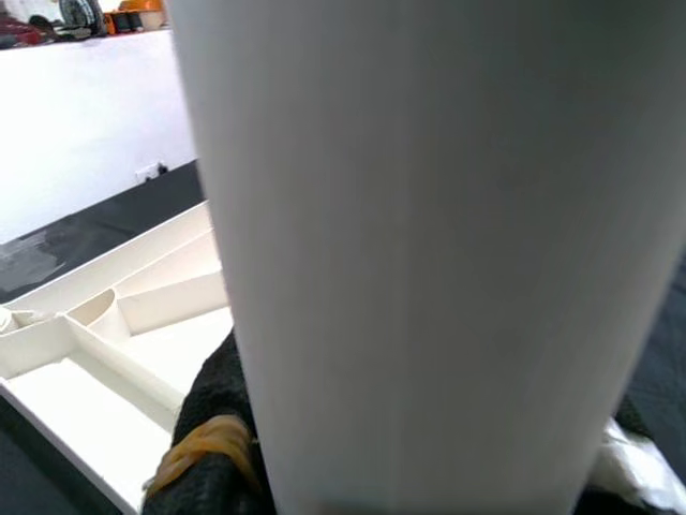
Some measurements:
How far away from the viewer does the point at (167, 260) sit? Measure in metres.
The depth is 0.322 metres.

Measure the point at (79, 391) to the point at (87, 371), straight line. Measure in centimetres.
roughly 1.3 centimetres

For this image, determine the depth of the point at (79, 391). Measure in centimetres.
About 23.4 centimetres from the camera.

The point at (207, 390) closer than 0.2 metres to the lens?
Yes.

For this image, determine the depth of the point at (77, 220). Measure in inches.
The camera is 18.0 inches from the point at (77, 220).

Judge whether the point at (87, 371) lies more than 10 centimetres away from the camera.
Yes.

